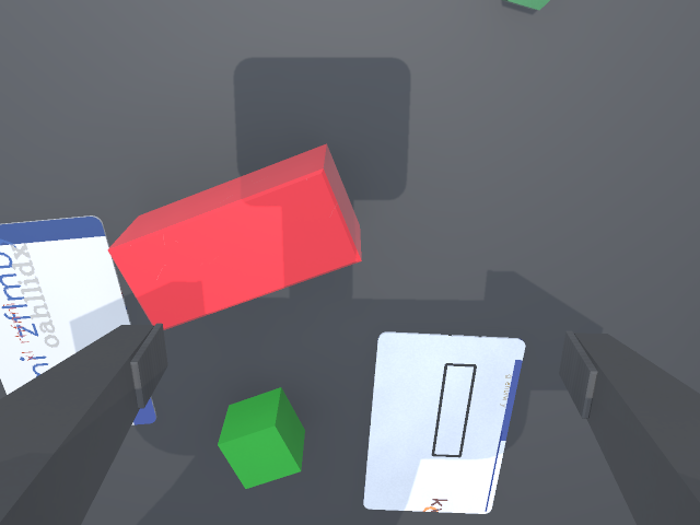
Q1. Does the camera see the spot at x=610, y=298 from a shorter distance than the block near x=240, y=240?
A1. No.

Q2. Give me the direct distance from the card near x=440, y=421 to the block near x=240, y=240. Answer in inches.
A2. Approximately 4.5 inches.

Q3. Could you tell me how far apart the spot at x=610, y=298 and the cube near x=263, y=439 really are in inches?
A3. Straight line: 5.2 inches.

